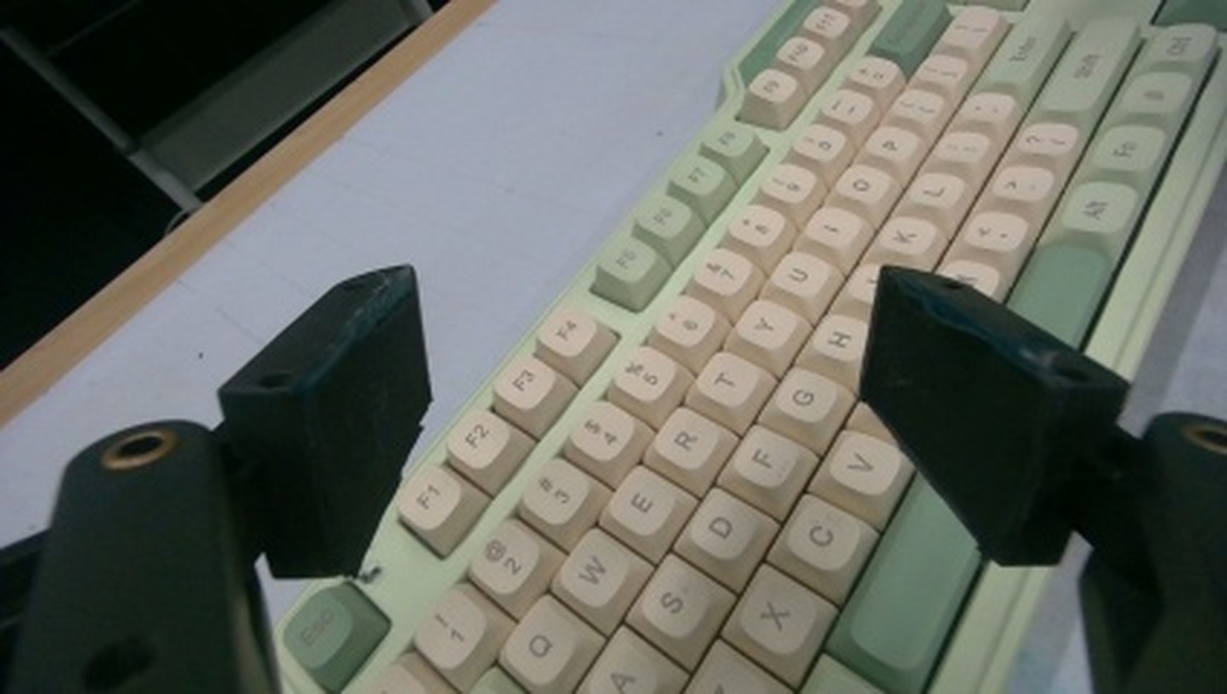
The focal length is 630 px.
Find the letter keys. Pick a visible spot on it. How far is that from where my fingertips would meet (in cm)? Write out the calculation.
Where the fingertips would meet: at (642, 320), depth ~ 10.8 cm
Letter keys: at (681, 435), depth ~ 15.4 cm
Ahead = object depth - fingertip depth = 15.4 - 10.8 = 4.6 cm
Right of the fingertips ~ 1.2 cm
Down from the fingertips ~ 2.6 cm
Total distance = sqrt(ahead**2 + right**2 + down**2) = sqrt(4.6**2 + 1.2**2 + 2.6**2) = 5.4 cm
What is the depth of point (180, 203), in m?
1.38
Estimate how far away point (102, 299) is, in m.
0.38
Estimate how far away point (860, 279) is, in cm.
16.6
